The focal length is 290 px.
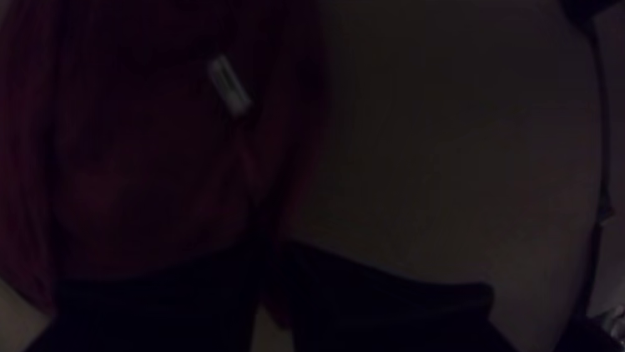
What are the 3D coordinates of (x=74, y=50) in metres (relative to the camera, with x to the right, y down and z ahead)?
(-0.123, -0.068, 0.103)

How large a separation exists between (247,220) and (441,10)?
0.475 ft

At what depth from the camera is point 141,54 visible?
10.7 centimetres

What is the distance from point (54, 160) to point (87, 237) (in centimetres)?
4.4

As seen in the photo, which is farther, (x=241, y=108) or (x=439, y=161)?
(x=439, y=161)

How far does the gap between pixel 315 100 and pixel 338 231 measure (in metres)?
0.058

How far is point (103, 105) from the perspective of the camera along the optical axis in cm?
10.5

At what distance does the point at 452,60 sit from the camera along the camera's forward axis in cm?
12.8

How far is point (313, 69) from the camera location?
11.2 cm

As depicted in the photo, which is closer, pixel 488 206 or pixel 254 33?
pixel 254 33

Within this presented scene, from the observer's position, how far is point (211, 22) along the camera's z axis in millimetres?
108

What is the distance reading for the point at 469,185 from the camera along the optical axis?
0.130m

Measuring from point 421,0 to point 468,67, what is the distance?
4.3 cm

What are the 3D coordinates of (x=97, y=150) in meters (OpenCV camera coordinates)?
(-0.097, -0.011, 0.104)

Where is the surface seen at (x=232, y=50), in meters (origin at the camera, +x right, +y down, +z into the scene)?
(-0.032, -0.052, 0.107)

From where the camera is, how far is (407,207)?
0.424ft

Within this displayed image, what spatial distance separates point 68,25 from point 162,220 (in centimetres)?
12.9

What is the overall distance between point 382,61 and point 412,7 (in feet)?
0.128

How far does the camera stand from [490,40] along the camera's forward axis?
0.420 feet

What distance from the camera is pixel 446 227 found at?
0.426ft
